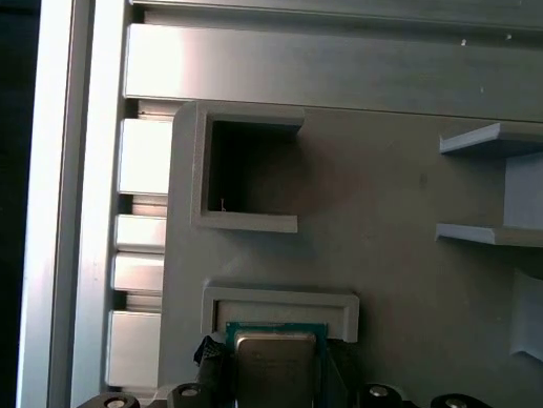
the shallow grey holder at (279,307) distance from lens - 15.7 cm
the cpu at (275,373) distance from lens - 14.6 cm
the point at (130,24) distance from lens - 17.0 cm
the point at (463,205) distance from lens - 17.1 cm
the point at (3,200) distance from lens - 100.4 cm
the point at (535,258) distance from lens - 17.2 cm
